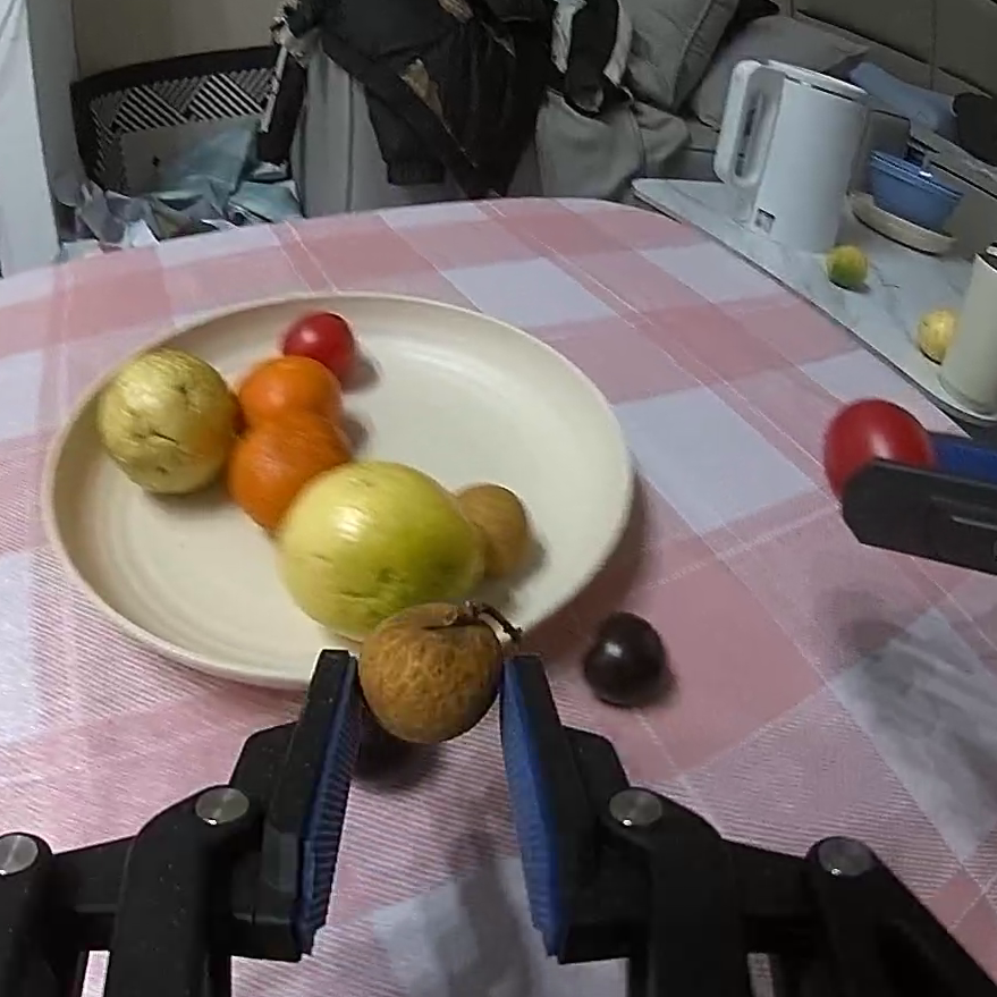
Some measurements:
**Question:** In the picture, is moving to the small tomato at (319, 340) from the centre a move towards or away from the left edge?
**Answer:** towards

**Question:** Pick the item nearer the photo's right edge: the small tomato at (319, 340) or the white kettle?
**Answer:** the white kettle

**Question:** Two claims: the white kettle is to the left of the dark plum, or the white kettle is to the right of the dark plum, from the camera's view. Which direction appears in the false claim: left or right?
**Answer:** left

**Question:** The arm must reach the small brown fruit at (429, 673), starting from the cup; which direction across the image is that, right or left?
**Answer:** left

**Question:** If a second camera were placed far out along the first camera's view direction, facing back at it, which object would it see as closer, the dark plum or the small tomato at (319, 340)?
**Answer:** the small tomato

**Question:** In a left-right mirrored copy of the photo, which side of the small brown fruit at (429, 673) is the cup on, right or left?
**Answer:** left

